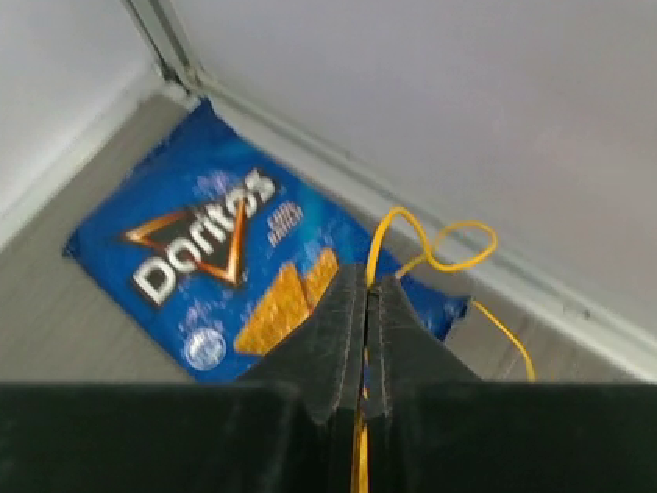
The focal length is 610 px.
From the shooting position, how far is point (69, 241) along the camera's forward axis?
0.513 metres

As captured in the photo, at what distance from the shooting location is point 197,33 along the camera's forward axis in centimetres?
56.6

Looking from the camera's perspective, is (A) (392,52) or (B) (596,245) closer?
(A) (392,52)

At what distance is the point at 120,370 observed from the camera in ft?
1.613

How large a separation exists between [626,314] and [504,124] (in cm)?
22.3

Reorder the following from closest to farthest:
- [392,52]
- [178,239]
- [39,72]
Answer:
[392,52]
[178,239]
[39,72]

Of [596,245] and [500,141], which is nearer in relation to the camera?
[500,141]

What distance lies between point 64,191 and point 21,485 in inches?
22.71

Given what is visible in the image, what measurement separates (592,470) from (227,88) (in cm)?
62.9

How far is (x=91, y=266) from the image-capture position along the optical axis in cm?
50.1

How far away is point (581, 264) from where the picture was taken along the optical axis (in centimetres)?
47.0

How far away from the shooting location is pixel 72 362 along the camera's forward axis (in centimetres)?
49.9

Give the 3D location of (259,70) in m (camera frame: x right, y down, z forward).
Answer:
(-0.061, -0.158, 0.548)

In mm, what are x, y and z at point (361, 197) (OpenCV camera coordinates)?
(30, -44, 548)

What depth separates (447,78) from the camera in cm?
38.0

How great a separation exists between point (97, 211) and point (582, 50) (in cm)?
39.0

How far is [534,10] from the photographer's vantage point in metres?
0.287

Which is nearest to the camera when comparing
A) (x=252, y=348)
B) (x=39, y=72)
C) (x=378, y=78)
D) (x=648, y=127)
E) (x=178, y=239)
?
(x=648, y=127)

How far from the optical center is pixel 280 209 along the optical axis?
1.636 ft

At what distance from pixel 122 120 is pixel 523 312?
0.406 meters

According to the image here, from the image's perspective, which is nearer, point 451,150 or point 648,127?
point 648,127

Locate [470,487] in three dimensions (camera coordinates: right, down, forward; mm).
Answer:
(7, 12, 32)

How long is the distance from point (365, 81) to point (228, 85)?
0.220 m
